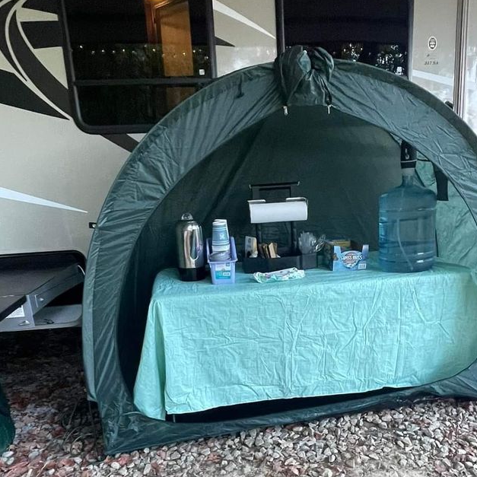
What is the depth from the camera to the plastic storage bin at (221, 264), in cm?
246.9
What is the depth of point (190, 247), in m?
2.523
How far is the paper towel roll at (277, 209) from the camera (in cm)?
257.4
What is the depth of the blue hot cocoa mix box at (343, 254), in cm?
265.4
